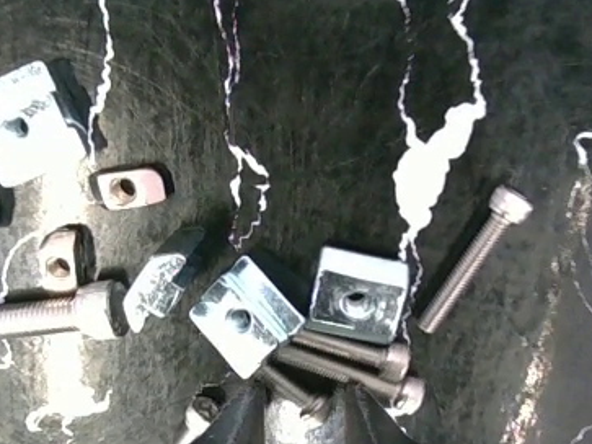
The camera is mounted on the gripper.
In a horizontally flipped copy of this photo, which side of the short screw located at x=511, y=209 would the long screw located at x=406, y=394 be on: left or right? right
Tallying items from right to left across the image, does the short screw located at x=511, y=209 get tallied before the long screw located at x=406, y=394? yes
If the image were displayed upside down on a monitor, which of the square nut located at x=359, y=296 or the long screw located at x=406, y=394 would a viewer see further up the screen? the long screw
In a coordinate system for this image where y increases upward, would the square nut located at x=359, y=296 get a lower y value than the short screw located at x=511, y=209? yes
